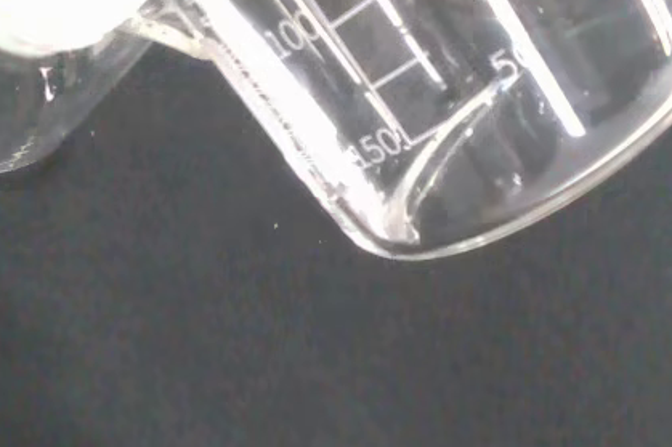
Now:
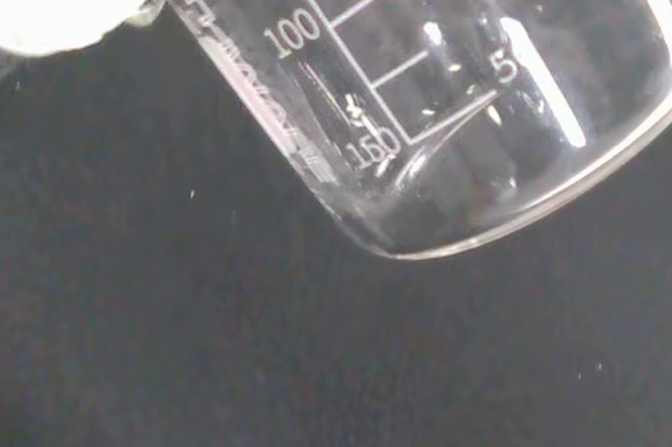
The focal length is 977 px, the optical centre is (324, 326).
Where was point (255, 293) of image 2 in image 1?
[347, 321]
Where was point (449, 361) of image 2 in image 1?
[558, 375]
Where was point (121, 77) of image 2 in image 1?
[193, 113]
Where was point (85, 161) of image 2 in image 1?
[164, 201]
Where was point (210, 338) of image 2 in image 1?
[305, 371]
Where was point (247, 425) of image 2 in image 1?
out of view
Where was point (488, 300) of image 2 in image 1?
[594, 307]
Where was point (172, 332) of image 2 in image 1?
[265, 368]
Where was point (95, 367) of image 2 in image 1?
[190, 411]
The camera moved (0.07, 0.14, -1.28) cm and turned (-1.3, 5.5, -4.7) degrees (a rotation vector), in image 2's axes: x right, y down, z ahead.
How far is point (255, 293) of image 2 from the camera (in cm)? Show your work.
Match in image 1: (347, 321)
Lens distortion: small
With the camera's turn undone = (347, 321) rotated by (1.3, -5.5, 4.7) degrees = (254, 297)
Shift in y = 297 - 293 = 4 px, too small to triangulate
Depth ≈ 30.7 cm
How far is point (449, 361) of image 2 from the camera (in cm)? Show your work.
Match in image 1: (558, 375)
Lens distortion: small
With the camera's turn undone = (558, 375) rotated by (1.3, -5.5, 4.7) degrees = (457, 367)
Shift in x = 457 - 449 = 8 px, too small to triangulate
Depth ≈ 35.7 cm
